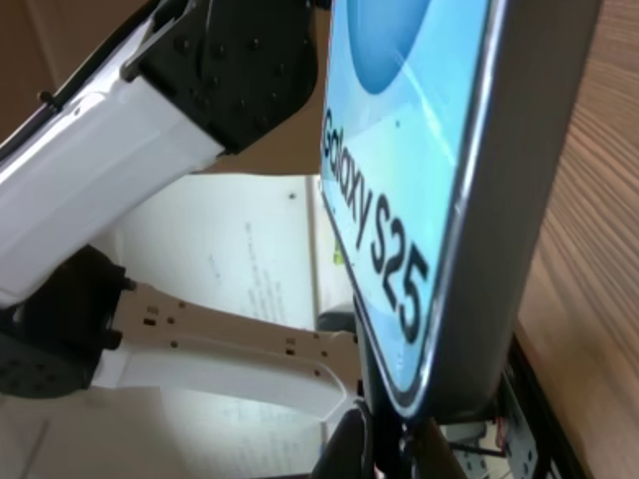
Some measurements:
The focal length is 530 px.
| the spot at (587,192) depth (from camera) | 13.3 in |
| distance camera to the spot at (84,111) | 9.8 in |
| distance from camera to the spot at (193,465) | 146.4 in |
